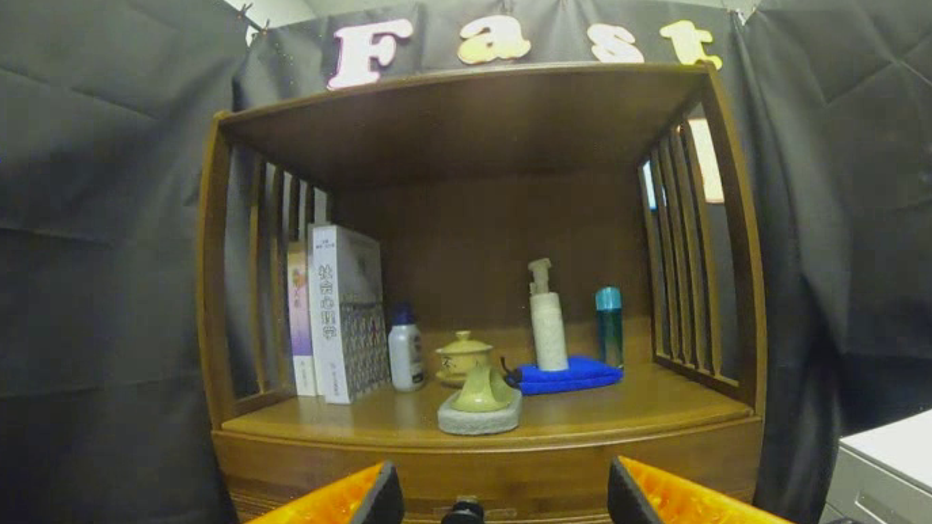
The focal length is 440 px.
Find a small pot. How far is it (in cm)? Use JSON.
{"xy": [463, 353], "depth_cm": 58.2}
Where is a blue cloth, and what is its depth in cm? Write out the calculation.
Location: (589, 373)
Edges: (521, 379), (614, 368)
Apparent size = √((614 − 521)² + (379 − 368)²) = 94 px
Physical size ≈ 12.0 cm
Depth = focal length × physical size ÷ apparent size = 440 × 12.0 ÷ 94 = 56.2 cm
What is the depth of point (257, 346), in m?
0.48
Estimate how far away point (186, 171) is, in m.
0.94
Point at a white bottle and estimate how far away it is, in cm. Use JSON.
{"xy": [547, 310], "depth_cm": 62.3}
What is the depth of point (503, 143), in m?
0.58
